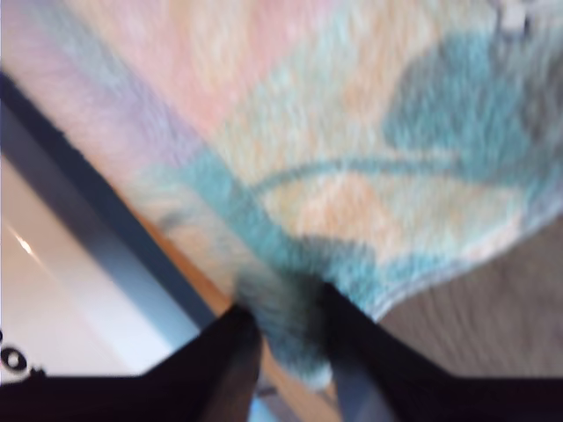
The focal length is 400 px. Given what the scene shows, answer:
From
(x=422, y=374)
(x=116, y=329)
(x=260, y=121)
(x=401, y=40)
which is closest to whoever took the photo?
(x=422, y=374)

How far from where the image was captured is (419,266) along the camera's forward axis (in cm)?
12.7

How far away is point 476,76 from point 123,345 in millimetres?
171

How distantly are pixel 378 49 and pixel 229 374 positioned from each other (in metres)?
0.09

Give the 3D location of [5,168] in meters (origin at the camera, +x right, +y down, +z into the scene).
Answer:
(-0.118, -0.019, 0.167)

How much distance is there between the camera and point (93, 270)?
0.17 meters

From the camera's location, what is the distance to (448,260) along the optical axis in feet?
0.41

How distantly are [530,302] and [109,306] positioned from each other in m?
0.16

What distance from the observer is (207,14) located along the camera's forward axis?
117 millimetres

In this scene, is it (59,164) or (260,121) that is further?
(59,164)

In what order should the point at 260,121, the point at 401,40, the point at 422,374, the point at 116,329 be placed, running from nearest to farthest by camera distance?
the point at 422,374 → the point at 401,40 → the point at 260,121 → the point at 116,329

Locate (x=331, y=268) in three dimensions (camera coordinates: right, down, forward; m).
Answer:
(0.015, 0.019, 0.134)

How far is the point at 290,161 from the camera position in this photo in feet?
0.43

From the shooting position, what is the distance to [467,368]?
13.7 centimetres

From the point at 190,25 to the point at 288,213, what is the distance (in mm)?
65

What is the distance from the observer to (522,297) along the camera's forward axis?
12.5cm

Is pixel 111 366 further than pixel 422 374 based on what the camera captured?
Yes

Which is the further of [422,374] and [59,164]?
[59,164]

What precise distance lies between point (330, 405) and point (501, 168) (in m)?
0.11

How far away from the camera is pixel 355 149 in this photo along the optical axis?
0.405 feet

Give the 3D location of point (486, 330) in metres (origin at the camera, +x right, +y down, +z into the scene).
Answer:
(0.065, 0.038, 0.131)

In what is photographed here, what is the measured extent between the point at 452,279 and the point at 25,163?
17.6cm

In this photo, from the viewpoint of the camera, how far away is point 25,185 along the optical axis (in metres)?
0.17
